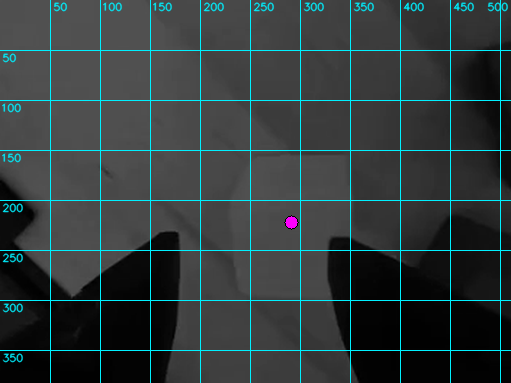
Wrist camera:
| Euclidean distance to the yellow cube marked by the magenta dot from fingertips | 0.016 metres. |
